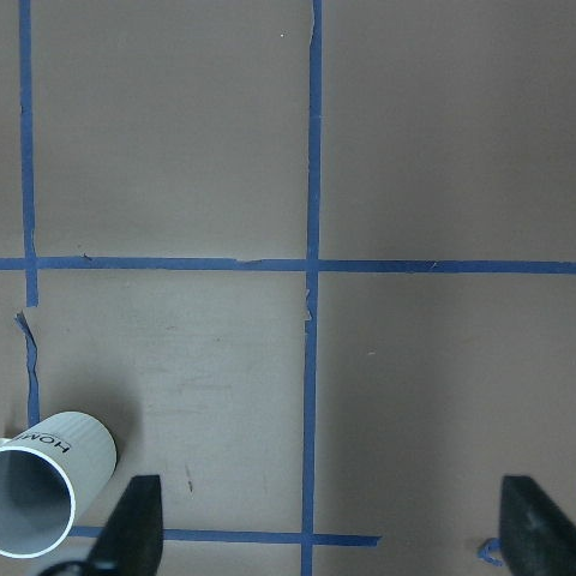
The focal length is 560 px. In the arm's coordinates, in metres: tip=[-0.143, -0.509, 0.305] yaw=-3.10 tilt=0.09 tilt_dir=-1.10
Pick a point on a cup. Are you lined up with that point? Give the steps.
Cup: at (23, 489)
Where the gripper would land: (315, 344)
Error right in the image ≈ -0.237 m
Error up in the image ≈ -0.106 m
Image right, in the arm's axes = (cos(yaw), sin(yaw)) = (cos(-3.10), sin(-3.10)) = (-0.999, -0.042)
Image up, in the arm's axes = (-sin(yaw), cos(yaw)) = (0.042, -0.999)
Move = error right · image right + error up · image up = -0.237 · (-0.999, -0.042) + (-0.106) · (0.042, -0.999) = (0.232, 0.116) m
New position = tip + move = (-0.143, -0.509) + (0.232, 0.116) = (0.089, -0.393) m
Length of the move = √(0.232² + 0.116²) = 0.259 m
Lined up (within 0.02 m)? 0.259 ≥ 0.02, so no
